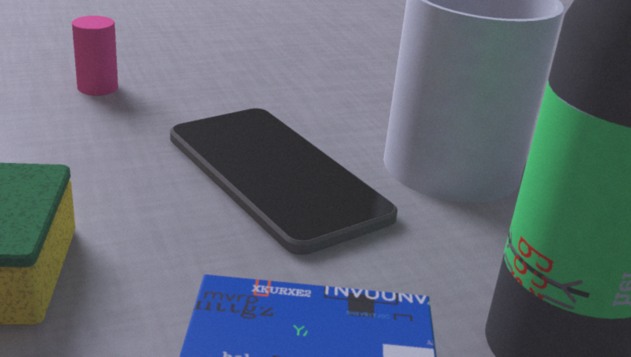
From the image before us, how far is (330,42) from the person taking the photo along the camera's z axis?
2.033ft

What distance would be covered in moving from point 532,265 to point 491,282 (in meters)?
0.076

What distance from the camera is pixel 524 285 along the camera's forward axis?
28.6cm

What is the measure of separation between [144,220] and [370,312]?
0.594 feet

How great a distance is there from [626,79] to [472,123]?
0.159 meters

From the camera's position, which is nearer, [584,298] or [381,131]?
[584,298]

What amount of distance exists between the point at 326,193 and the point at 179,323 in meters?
0.117

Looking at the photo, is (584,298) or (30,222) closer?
(584,298)

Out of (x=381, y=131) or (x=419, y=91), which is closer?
(x=419, y=91)

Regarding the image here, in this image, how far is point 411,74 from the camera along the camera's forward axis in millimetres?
399

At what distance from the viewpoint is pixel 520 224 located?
28.5 centimetres

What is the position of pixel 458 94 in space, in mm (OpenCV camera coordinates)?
(73, -43, 385)

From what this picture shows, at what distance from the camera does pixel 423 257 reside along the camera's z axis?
1.203ft

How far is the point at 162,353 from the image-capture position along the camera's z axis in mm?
296

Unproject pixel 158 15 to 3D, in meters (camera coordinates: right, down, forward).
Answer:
(-0.133, -0.139, 0.643)

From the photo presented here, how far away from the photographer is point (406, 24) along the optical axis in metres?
0.399

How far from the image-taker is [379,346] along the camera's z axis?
0.699ft

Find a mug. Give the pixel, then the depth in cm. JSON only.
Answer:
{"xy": [468, 94], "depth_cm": 38.4}
